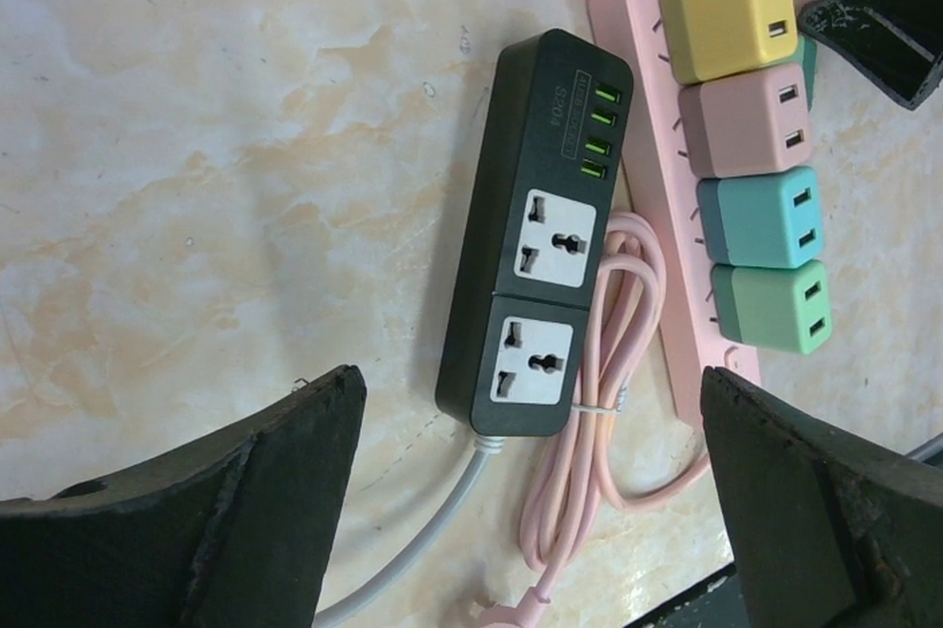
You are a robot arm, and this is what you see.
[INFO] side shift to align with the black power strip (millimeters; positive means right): 5
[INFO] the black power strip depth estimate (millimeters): 226
